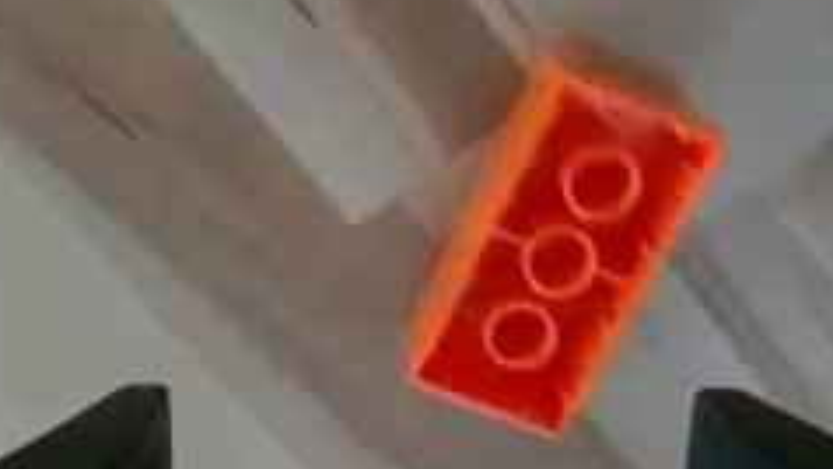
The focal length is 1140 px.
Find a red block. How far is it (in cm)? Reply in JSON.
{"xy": [561, 246], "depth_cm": 20.9}
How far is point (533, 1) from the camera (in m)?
0.211
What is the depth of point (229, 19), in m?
0.213
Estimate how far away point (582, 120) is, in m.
0.199
